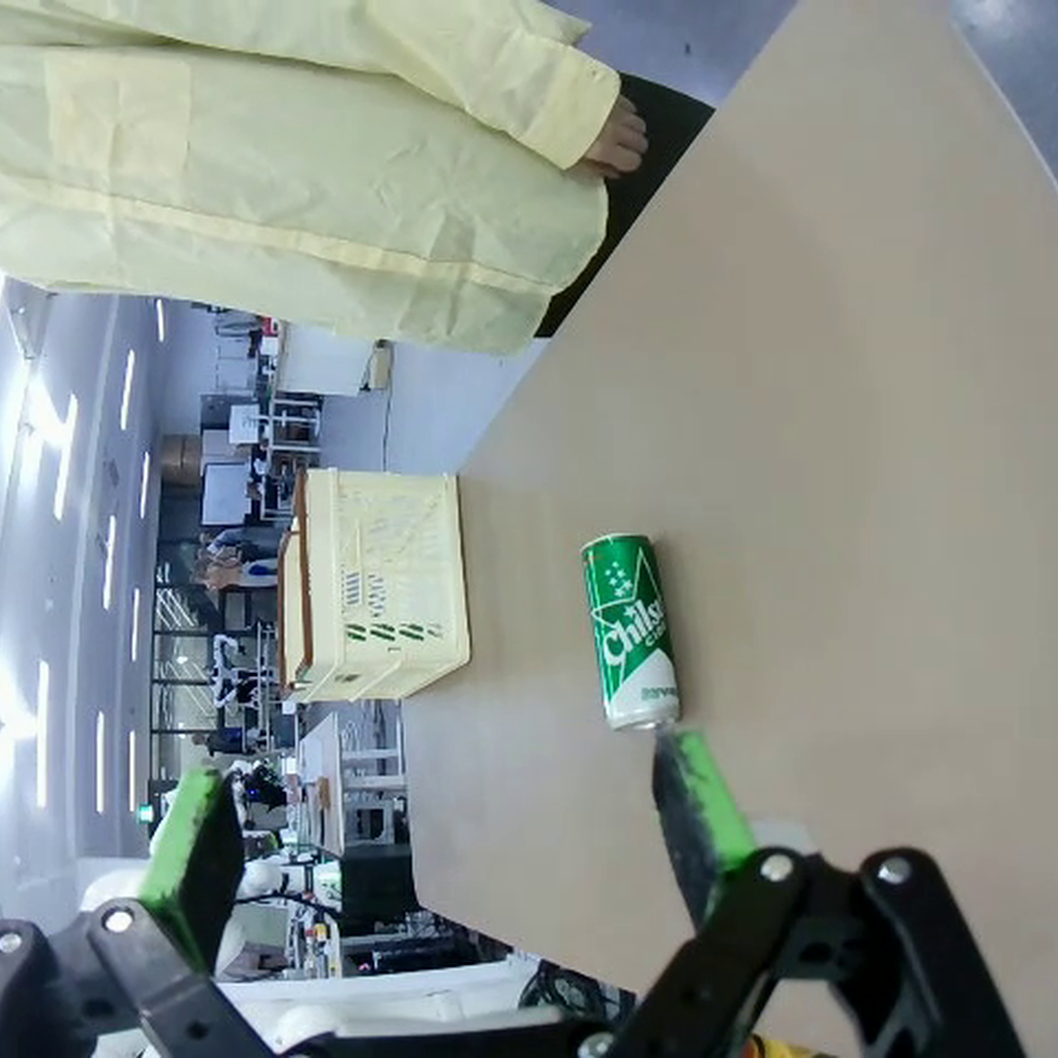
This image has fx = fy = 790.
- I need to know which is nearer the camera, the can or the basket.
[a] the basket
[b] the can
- b
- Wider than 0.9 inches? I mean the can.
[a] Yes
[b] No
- a
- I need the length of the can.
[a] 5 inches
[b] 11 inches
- a
